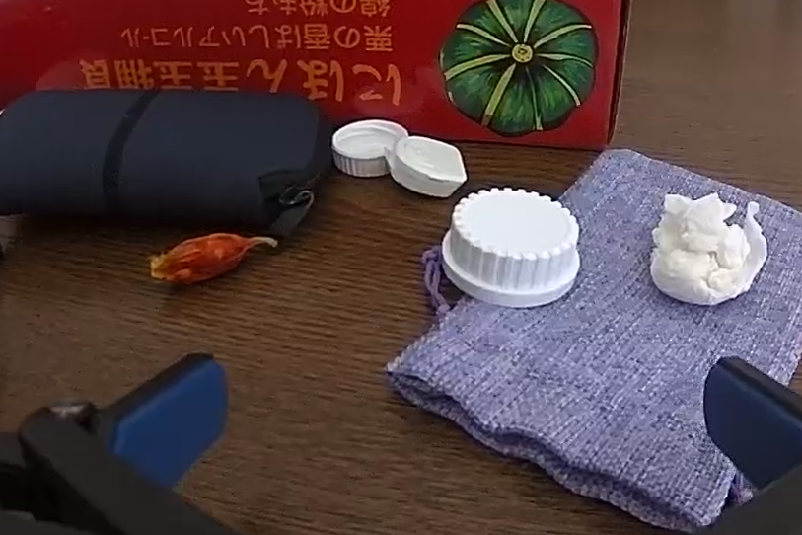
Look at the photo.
Q1. At what distance from the camera does the orange dried bud at 195,261 appear in mm? Number only.
A1. 217

Q2. I need the width of the white lid at 507,252. Answer in mm. Number only.
A2. 39

Q3. Would you say the red cardboard box at 469,60 or the white lid at 507,252 is farther from the camera?
A3. red cardboard box

